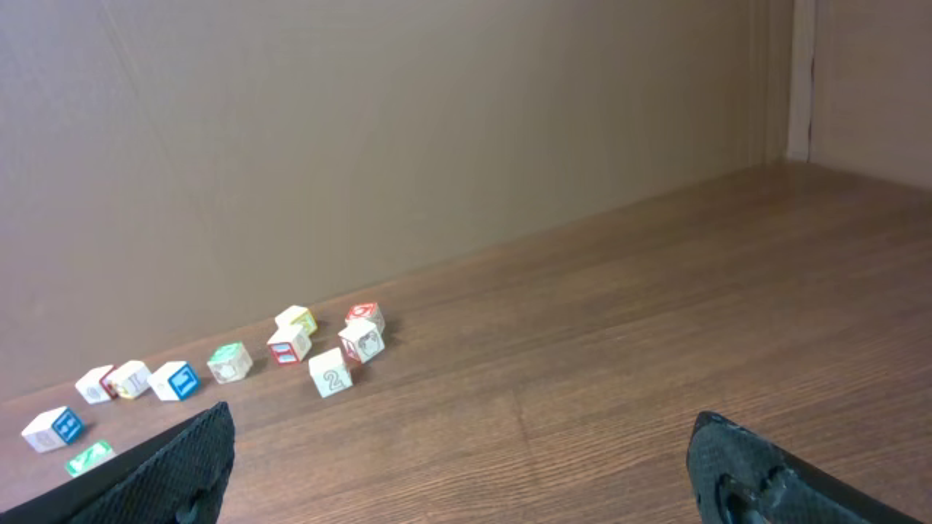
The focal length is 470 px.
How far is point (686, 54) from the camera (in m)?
0.595
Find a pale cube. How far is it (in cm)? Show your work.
Location: (328, 370)
Edges: (322, 354), (337, 391)
Apparent span = √((337 - 322)² + (391 - 354)²) = 40 px
Actual span ≈ 3.7 cm
Depth = focal length · actual span / apparent span = 470 · 3.7 / 40 = 43.5 cm
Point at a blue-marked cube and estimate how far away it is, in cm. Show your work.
Location: (172, 380)
Edges: (163, 365), (186, 397)
Apparent span = √((186 - 163)² + (397 - 365)²) = 39 px
Actual span ≈ 4.2 cm
Depth = focal length · actual span / apparent span = 470 · 4.2 / 39 = 50.6 cm
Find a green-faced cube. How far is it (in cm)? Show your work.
Location: (230, 361)
Edges: (221, 346), (238, 379)
Apparent span = √((238 - 221)² + (379 - 346)²) = 37 px
Actual span ≈ 3.9 cm
Depth = focal length · actual span / apparent span = 470 · 3.9 / 37 = 49.5 cm
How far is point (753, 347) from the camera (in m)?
0.358
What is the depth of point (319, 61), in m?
0.529
